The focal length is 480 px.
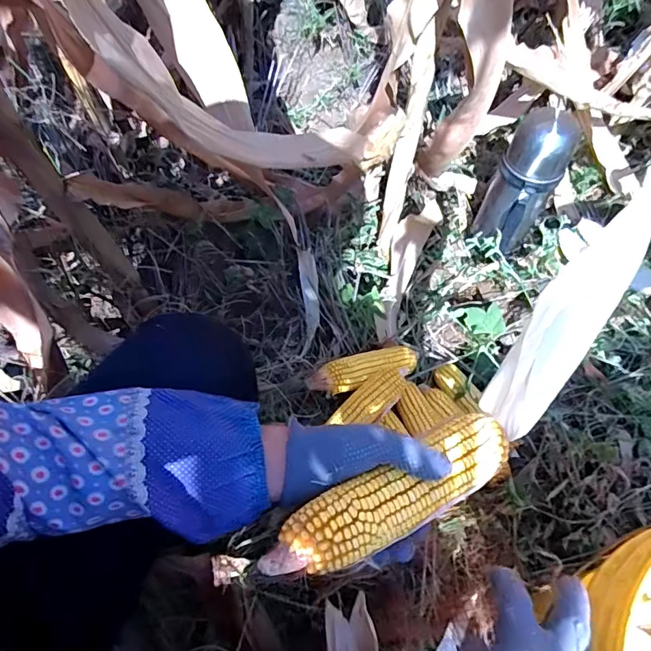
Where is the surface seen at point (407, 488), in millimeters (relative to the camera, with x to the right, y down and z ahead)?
(59, 118, 347)

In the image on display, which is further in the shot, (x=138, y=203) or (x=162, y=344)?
(x=138, y=203)

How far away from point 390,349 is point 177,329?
435 millimetres

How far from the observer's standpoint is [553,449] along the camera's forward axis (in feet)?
2.265

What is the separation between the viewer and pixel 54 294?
592 mm

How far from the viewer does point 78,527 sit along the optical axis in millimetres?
316

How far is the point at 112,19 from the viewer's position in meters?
0.391

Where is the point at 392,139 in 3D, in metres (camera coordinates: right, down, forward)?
(0.094, -0.261, 0.675)

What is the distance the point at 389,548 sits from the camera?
34.9 centimetres

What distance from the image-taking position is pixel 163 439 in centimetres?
32.2

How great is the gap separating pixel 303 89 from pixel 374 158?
25.90 inches

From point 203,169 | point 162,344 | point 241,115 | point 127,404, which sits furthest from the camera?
point 203,169

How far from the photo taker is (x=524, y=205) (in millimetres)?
756

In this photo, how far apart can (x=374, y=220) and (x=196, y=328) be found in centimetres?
60.6

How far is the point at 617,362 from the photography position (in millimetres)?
751

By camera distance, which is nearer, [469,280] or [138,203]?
[138,203]

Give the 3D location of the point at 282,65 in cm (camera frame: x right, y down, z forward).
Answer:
(-10.8, -65.9, 121.7)

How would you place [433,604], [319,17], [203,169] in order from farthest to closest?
1. [319,17]
2. [203,169]
3. [433,604]

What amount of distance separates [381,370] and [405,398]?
0.055 meters

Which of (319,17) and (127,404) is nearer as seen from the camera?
(127,404)

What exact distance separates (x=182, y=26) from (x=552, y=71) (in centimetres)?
56.5

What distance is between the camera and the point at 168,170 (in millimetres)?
1087
